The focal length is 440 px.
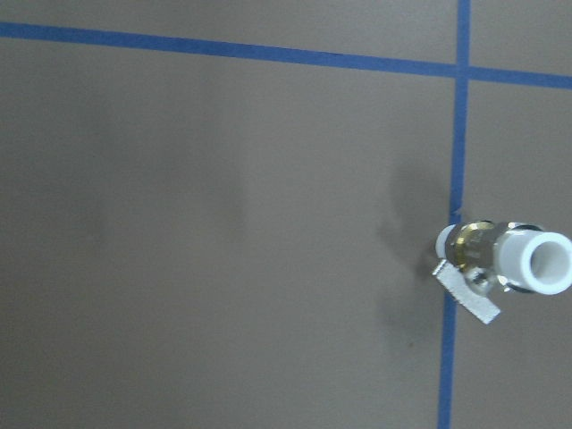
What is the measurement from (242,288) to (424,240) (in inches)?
5.47

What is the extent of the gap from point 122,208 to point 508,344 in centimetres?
30.3

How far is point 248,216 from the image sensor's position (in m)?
0.316

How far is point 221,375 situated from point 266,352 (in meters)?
0.036

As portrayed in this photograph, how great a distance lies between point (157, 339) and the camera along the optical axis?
310 mm

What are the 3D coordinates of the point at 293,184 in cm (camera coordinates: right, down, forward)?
(-2.2, -2.2, 31.8)

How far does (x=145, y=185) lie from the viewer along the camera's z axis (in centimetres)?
30.9

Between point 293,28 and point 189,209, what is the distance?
0.152m

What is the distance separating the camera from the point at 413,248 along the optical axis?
1.072 feet

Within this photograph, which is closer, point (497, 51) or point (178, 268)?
point (178, 268)

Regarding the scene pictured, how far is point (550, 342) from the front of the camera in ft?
1.104

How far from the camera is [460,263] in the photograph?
10.97 inches

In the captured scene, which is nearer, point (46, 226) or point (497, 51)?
point (46, 226)

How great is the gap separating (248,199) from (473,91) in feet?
0.615

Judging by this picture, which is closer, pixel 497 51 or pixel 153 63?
pixel 153 63

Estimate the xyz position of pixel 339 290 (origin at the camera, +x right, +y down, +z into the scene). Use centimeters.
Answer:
(1.1, 5.6, 32.2)

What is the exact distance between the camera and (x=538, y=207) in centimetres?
33.5

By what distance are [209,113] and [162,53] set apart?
0.175 ft

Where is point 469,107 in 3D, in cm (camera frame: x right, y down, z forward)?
(11.0, -8.1, 33.0)

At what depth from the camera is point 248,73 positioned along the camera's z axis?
315mm

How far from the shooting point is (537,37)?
0.334 m
